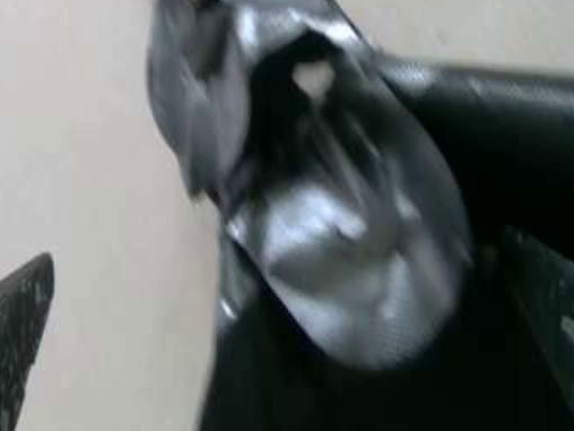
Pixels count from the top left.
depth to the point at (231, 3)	117 millimeters
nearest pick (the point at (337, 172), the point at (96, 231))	the point at (337, 172)
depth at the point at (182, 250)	169 millimeters
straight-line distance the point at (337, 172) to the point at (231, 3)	35 millimeters
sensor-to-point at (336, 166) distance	116 millimeters
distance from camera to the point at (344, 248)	116 millimeters
